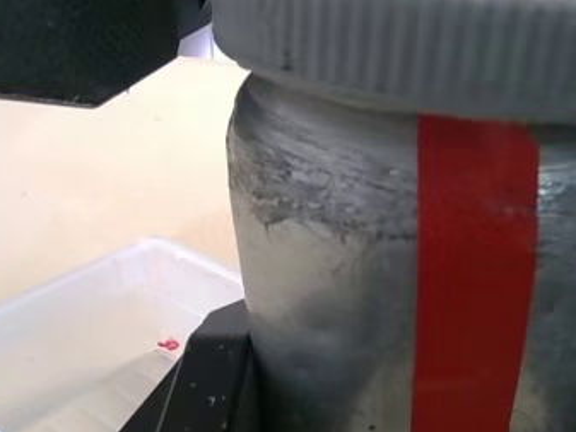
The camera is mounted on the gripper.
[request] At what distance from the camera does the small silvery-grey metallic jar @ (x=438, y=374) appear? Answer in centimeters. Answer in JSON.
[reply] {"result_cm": 6.0}
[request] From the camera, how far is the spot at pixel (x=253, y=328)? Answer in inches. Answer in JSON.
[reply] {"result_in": 2.9}
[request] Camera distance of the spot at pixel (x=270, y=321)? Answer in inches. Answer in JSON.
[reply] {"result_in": 2.7}
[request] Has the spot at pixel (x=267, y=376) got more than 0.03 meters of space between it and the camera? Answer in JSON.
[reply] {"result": true}
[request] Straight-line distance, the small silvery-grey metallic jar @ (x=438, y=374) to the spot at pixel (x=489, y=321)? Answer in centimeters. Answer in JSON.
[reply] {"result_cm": 0.7}
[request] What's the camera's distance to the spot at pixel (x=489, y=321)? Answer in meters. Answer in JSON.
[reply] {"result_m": 0.057}
